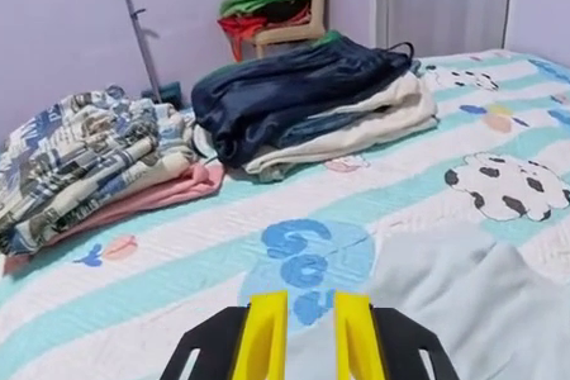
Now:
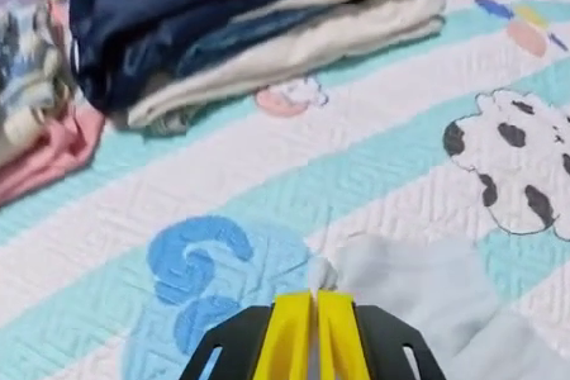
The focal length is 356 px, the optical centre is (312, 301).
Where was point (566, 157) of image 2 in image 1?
[530, 180]
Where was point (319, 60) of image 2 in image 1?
[361, 144]
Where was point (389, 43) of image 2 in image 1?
[404, 134]
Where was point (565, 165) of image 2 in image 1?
[529, 184]
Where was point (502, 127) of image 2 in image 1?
[482, 169]
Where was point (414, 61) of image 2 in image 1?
[422, 143]
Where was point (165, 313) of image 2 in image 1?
[273, 263]
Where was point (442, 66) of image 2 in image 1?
[440, 144]
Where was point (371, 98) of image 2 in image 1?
[397, 163]
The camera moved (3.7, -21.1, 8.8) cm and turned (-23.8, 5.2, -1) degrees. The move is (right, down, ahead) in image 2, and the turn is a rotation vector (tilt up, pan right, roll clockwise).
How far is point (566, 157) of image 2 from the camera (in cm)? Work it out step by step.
In image 1: (530, 180)
Lens distortion: too large to triangulate
Depth by eye ≈ 29.8 cm
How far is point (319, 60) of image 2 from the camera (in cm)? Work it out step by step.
In image 1: (361, 144)
Lens distortion: too large to triangulate
Depth by eye ≈ 31.8 cm
